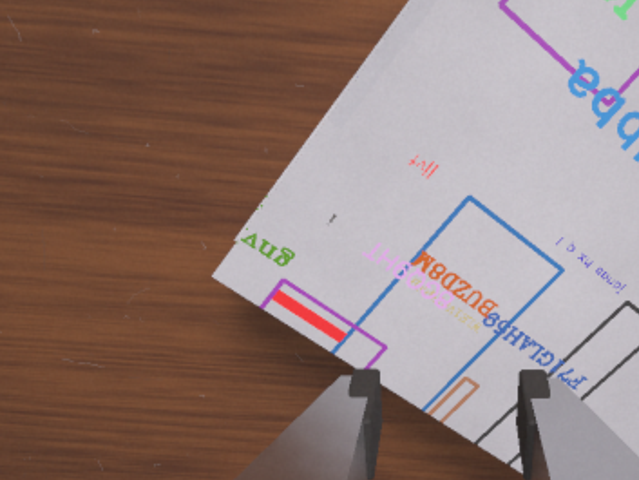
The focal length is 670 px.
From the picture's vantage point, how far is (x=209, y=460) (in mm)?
252

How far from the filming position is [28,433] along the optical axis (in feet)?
0.84

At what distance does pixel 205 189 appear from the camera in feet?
0.68

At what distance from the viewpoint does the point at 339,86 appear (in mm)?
190
